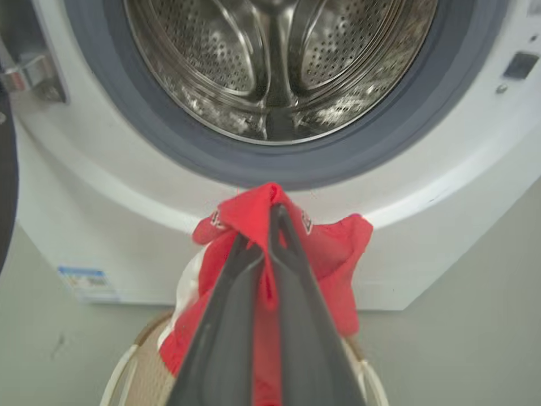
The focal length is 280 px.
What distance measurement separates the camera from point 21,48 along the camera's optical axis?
21.5cm

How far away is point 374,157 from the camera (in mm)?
299

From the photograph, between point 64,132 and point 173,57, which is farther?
point 173,57

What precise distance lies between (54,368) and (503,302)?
88.8cm

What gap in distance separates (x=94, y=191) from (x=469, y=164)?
41.3 cm

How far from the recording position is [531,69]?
9.18 inches

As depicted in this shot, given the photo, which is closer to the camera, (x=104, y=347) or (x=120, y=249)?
(x=120, y=249)

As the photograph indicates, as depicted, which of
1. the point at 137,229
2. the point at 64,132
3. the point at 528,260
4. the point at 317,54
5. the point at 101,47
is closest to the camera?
the point at 101,47

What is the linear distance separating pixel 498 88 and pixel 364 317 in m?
0.46

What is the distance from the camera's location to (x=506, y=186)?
310 mm

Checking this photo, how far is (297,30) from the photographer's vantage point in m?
0.55

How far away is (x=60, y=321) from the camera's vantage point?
0.50 metres

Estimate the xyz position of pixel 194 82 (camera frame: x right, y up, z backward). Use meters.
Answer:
(-0.168, 0.265, -0.610)

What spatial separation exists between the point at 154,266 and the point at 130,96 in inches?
10.19

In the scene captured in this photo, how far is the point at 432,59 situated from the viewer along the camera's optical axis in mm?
263

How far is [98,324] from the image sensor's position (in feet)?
1.65

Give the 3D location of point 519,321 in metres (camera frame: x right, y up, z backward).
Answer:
(0.534, -0.254, -0.582)

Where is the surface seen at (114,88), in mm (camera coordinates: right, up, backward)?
(-140, 103, -246)

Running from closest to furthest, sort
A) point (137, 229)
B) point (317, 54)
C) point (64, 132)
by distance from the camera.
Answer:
point (64, 132) → point (137, 229) → point (317, 54)

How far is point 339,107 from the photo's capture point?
1.989 feet

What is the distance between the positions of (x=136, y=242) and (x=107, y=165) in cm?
11.6

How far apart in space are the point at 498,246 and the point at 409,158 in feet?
2.08

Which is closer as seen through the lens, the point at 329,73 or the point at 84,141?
the point at 84,141
